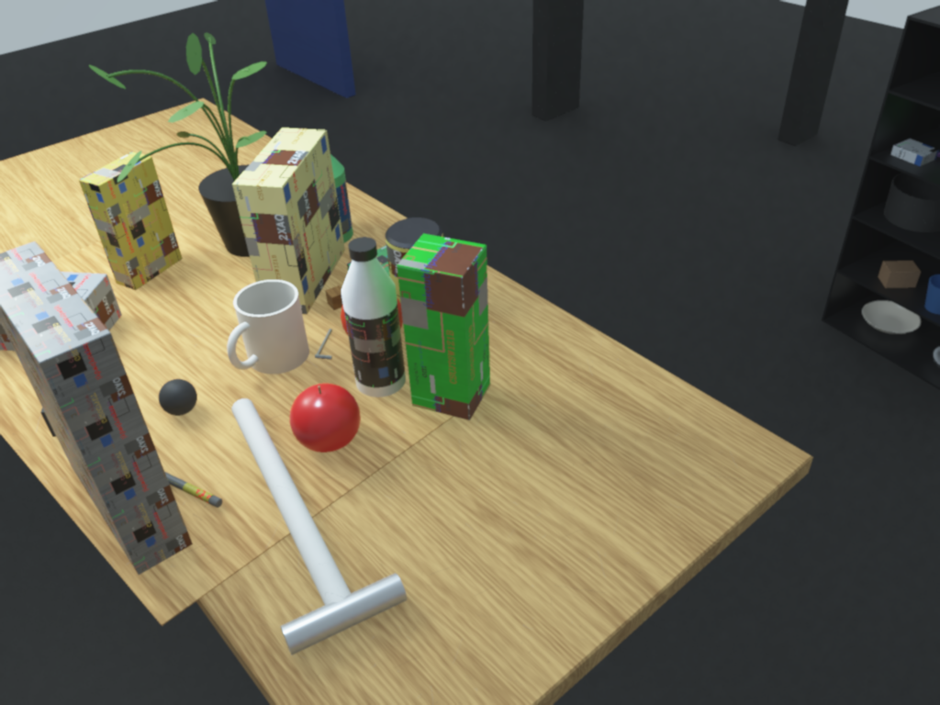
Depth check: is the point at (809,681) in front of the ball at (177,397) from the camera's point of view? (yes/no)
no
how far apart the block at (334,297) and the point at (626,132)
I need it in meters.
2.791 metres
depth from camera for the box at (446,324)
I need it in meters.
0.874 metres
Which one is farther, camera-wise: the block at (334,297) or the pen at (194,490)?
the block
